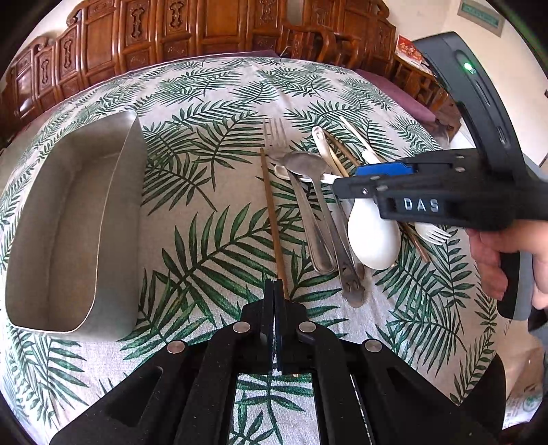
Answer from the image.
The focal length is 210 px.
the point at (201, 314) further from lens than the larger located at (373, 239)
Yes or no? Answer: no
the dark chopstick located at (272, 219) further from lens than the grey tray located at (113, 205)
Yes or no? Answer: yes
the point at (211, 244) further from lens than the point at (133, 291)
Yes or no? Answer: yes
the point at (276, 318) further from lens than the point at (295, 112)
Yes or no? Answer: no
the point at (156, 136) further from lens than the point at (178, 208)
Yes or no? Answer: yes
